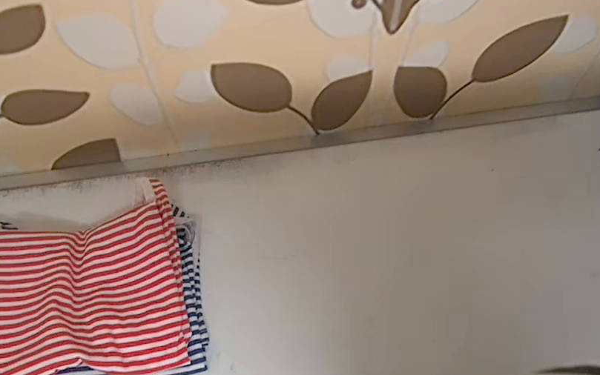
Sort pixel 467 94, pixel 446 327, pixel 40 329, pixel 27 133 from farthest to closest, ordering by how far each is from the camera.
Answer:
pixel 467 94, pixel 27 133, pixel 446 327, pixel 40 329

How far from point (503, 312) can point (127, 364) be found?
0.398 m

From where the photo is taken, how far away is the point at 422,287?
562mm

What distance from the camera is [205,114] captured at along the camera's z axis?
0.640 m

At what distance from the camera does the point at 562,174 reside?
0.648 meters

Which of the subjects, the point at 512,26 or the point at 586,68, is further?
the point at 586,68

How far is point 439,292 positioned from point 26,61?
1.693ft

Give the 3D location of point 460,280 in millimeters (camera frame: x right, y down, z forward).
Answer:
(175, 99, 567)

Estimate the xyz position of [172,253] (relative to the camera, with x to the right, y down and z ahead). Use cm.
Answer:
(-14.4, 7.0, 54.0)

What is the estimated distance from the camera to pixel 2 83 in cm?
54.7

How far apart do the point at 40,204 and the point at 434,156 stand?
516 millimetres

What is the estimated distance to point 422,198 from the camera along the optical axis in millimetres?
628

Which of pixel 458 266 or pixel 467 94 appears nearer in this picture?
pixel 458 266

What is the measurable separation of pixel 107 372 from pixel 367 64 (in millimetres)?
442

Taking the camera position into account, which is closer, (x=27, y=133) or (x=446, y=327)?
(x=446, y=327)

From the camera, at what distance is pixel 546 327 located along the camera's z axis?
540 millimetres

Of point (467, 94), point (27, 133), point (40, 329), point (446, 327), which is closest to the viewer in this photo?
point (40, 329)

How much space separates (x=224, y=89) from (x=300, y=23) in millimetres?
121

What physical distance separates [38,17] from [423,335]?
0.507m

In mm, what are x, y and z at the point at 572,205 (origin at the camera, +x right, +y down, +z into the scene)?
(322, 23, 625)

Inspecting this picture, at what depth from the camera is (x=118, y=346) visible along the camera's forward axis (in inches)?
19.02

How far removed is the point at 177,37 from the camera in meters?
0.546

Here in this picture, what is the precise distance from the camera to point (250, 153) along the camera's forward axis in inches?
26.59
